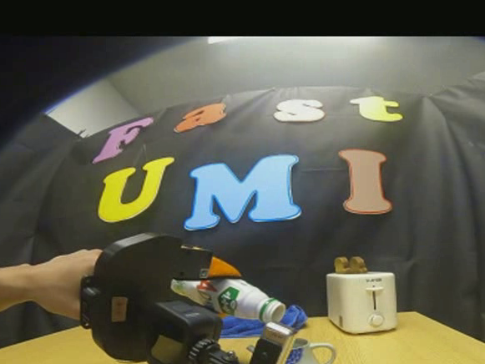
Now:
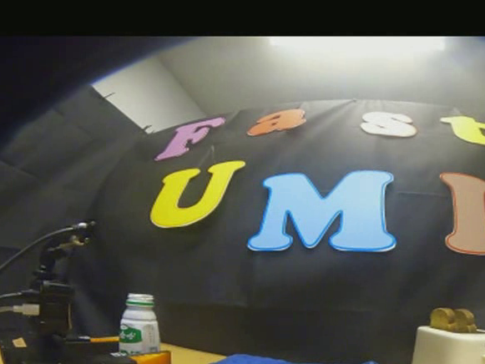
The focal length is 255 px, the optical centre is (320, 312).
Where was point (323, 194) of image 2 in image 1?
[240, 178]
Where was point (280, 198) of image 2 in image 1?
[205, 185]
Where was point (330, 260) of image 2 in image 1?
[251, 230]
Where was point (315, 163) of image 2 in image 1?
[233, 152]
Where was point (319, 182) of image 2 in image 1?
[236, 169]
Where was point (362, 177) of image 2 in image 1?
[272, 161]
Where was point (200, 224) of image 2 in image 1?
[142, 215]
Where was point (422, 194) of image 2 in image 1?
[323, 170]
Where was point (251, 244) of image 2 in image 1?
[187, 225]
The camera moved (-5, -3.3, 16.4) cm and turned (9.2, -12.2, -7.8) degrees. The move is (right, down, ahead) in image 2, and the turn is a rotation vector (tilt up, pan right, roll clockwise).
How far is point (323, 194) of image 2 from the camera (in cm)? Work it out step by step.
In image 1: (240, 178)
Lens distortion: too large to triangulate
Depth ≈ 62.0 cm
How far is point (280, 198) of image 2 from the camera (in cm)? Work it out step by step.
In image 1: (205, 185)
Lens distortion: too large to triangulate
Depth ≈ 64.0 cm
